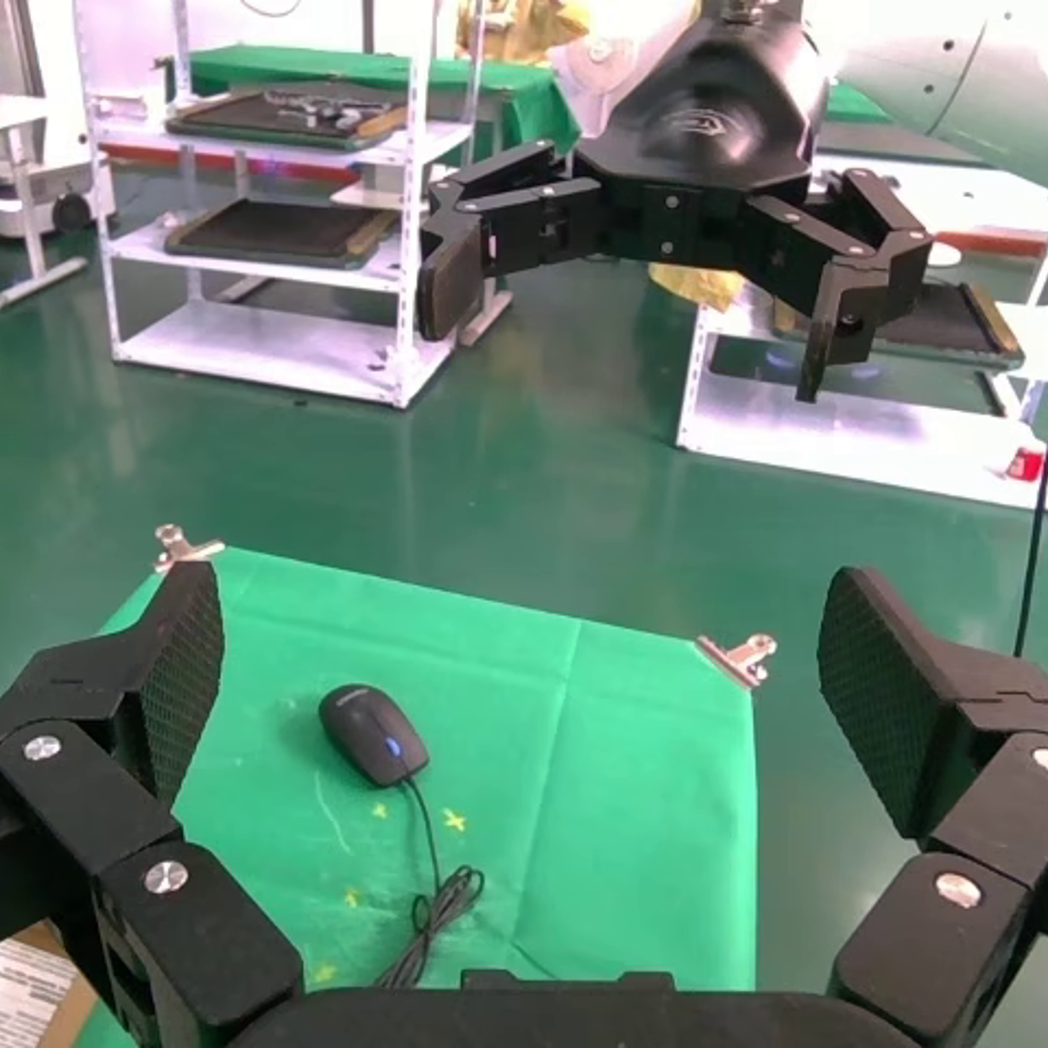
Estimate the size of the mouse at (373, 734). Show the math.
True span ~ 8.8 cm
Opposite edges: (336, 689), (409, 777)
Span in pixels = sqrt((409 - 336)**2 + (777 - 689)**2) = 114 px
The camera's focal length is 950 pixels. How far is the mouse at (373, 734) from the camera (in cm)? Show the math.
Depth = focal length * true span / span in pixels = 950 * 8.8 / 114 = 73.3 cm
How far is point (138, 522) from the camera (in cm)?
216.2
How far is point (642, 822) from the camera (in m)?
0.70
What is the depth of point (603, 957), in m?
0.61
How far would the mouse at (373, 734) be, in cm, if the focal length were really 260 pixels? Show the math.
Depth = focal length * true span / span in pixels = 260 * 8.8 / 114 = 20.1 cm
